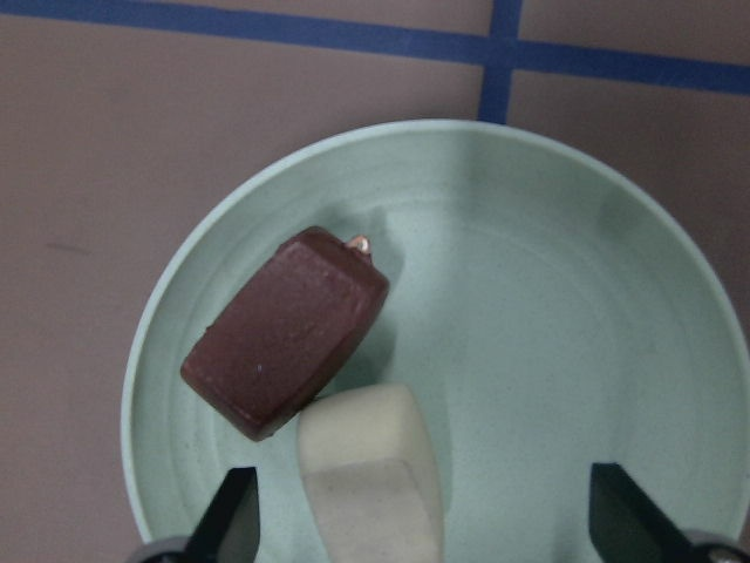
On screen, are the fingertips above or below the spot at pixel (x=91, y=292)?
Below

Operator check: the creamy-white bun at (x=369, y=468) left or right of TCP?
Left

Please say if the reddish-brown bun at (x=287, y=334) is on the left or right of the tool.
Left

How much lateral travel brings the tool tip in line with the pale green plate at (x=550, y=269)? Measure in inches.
Right 1.8 inches

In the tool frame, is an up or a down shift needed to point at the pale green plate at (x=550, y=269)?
Up

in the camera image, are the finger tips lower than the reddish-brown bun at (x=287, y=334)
Yes

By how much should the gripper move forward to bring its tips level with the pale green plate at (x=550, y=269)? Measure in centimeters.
3.1 centimeters

